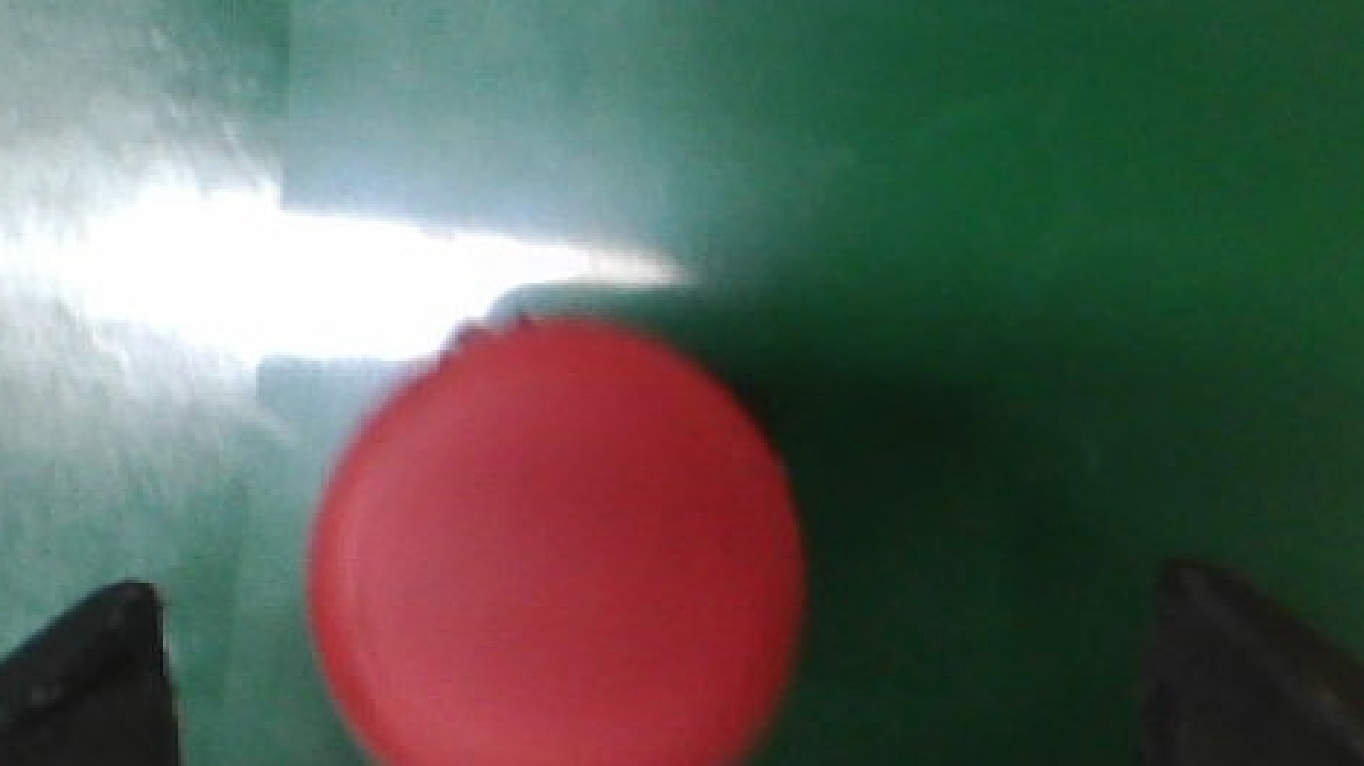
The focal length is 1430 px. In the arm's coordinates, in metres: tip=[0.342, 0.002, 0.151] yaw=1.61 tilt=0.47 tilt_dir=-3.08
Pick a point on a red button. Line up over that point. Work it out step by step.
Red button: pixel (561, 557)
Where the gripper would land: (689, 670)
Offset right in the image ≈ -0.012 m
Offset up in the image ≈ 0.009 m
Image right, in the arm's axes = (cos(yaw), sin(yaw)) = (cos(1.61), sin(1.61)) = (-0.039, 0.999)
Image up, in the arm's axes = (-sin(yaw), cos(yaw)) = (-0.999, -0.039)
Move = offset right · image right + offset up · image up = -0.012 · (-0.039, 0.999) + 0.009 · (-0.999, -0.039) = (-0.009, -0.012) m
New position = tip + move = (0.342, 0.002) + (-0.009, -0.012) = (0.333, -0.010) m
Length of the move = √((-0.009)² + (-0.012)²) = 0.015 m
Lined up to begin with (within 0.02 m)? 0.015 < 0.02, so yes
